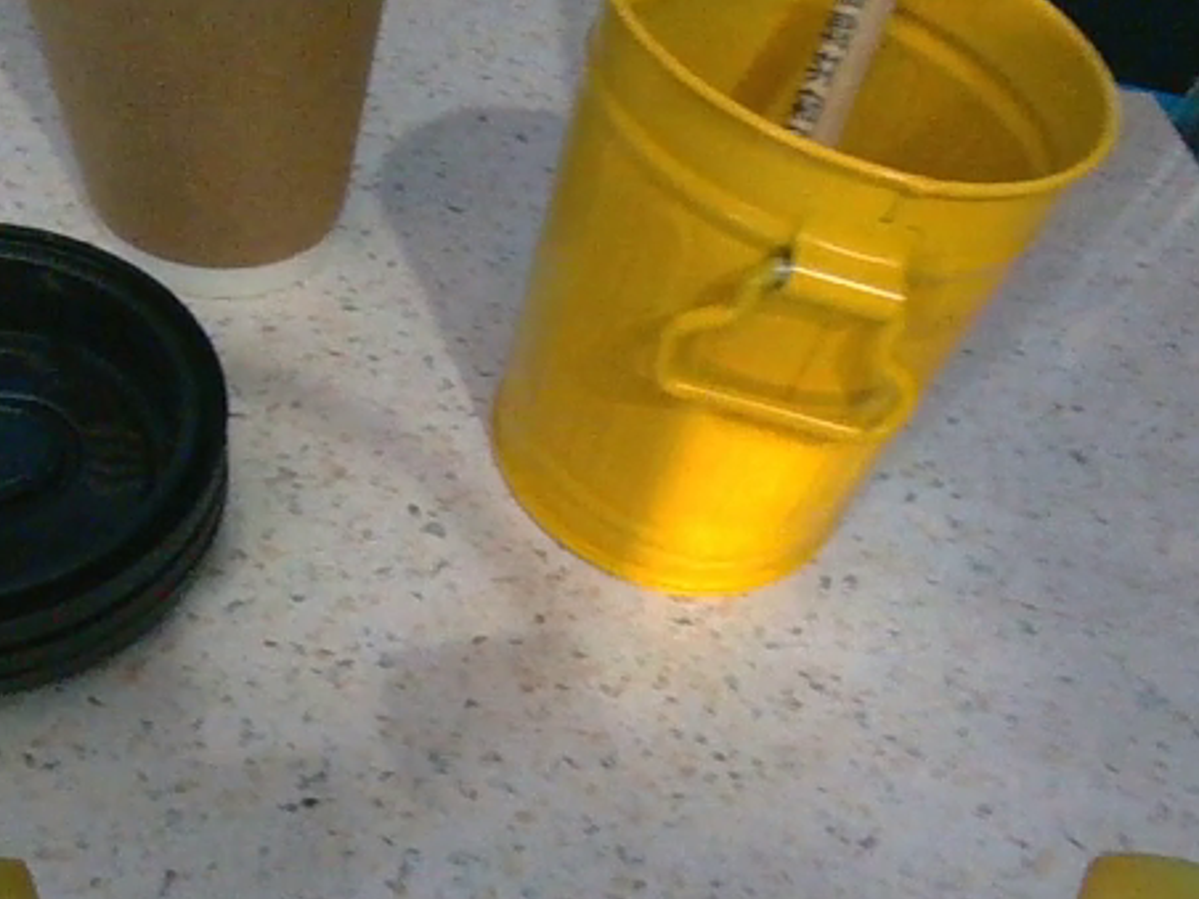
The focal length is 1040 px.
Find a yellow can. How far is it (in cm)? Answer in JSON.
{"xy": [752, 298], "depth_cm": 16.5}
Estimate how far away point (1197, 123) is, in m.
0.464
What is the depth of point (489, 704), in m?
0.213
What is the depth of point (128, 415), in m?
0.203
